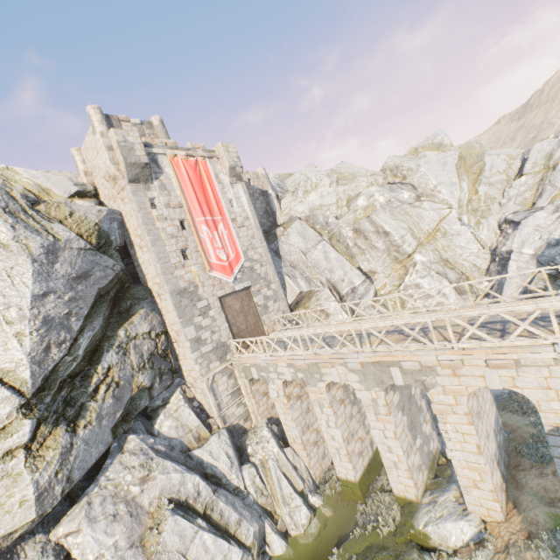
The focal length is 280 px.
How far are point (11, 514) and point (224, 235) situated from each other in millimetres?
15913

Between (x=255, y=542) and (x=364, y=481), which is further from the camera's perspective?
(x=364, y=481)

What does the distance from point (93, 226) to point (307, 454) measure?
17922 mm

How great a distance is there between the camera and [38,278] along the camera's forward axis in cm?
1202

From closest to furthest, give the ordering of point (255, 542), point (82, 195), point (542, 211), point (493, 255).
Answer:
point (255, 542), point (82, 195), point (542, 211), point (493, 255)

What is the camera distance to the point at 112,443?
12750mm

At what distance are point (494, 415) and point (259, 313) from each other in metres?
14.2

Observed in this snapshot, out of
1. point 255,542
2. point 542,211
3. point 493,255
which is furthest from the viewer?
point 493,255

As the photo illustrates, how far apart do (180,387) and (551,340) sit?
17244mm

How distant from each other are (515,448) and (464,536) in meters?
4.73

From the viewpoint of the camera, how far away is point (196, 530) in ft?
38.8

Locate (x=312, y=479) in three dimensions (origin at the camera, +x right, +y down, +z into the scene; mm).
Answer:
(1908, 11626, 16281)

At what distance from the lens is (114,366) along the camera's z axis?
1384cm

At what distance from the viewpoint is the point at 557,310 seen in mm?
9648

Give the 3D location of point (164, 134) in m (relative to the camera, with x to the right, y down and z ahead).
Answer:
(-9.76, -12.26, 23.56)

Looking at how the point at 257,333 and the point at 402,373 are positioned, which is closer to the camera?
the point at 402,373

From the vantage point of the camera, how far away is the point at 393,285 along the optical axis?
25.5 m

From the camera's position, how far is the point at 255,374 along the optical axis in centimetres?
1700

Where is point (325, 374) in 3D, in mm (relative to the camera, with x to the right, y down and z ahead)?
(2173, 4535, 13500)

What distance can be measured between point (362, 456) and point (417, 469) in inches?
120

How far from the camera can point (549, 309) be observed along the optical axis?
295 inches

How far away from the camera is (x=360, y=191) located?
2983cm

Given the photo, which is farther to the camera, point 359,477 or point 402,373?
point 359,477
